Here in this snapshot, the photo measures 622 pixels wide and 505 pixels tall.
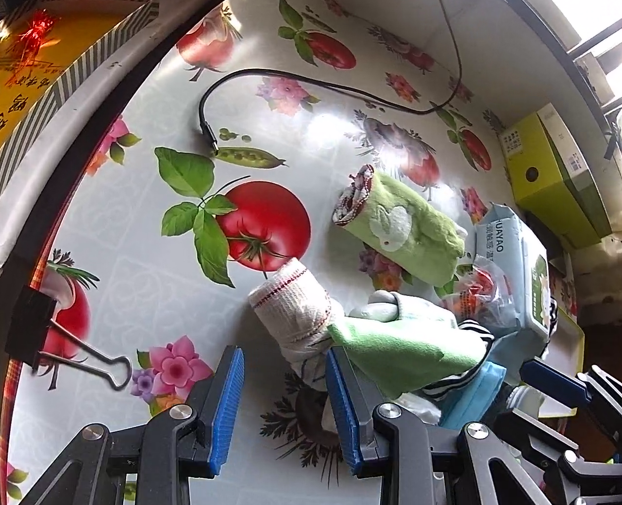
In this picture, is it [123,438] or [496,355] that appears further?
[496,355]

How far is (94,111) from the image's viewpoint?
0.194 m

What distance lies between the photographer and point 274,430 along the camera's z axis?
0.172 metres

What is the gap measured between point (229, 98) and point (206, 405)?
0.236m

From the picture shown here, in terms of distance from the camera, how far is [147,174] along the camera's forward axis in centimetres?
18.2

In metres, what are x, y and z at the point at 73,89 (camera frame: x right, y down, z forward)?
(-0.204, -0.154, 0.172)

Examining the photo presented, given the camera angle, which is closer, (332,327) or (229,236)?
(332,327)

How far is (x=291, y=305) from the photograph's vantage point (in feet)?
0.525

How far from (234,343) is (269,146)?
15.3cm

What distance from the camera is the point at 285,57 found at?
0.876 ft

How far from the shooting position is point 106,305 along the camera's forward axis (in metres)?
0.152

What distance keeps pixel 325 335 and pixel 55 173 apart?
0.801 ft

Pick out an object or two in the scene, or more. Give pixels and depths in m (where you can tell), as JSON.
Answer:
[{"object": "black cable", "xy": [346, 89]}, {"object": "white knit glove", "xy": [294, 305], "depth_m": 0.160}, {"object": "rolled green towel", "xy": [400, 230], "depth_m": 0.218}, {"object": "binder clip", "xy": [55, 342], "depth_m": 0.130}]

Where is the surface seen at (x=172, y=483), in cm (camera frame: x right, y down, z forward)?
(-2.9, 5.0, 4.5)

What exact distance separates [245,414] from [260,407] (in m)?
0.011

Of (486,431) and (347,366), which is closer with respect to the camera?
(486,431)

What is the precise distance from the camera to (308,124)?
0.251 m

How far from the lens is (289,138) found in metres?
0.238
